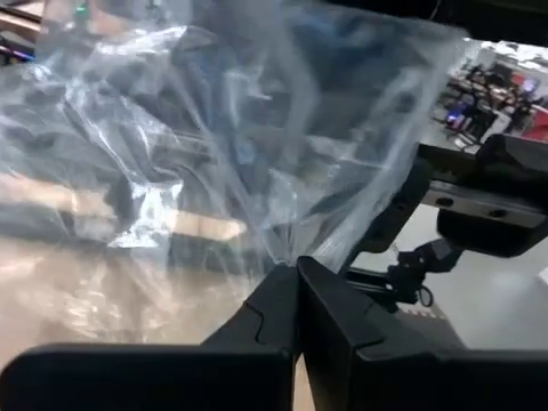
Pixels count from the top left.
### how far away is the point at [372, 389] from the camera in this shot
52 mm

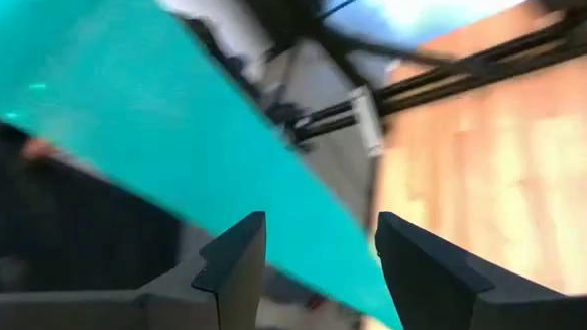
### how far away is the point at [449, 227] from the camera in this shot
539 mm

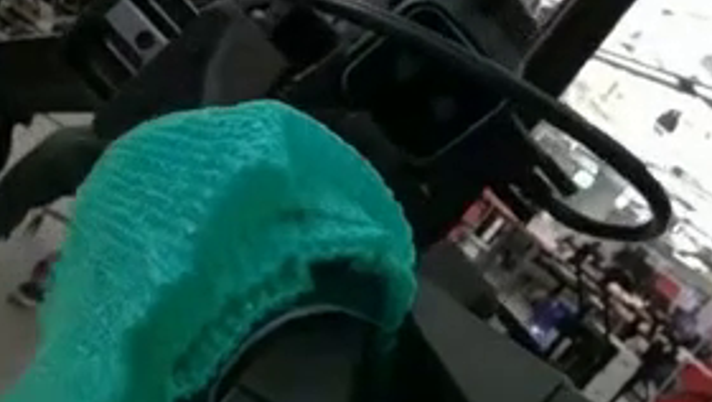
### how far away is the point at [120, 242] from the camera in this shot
104 mm

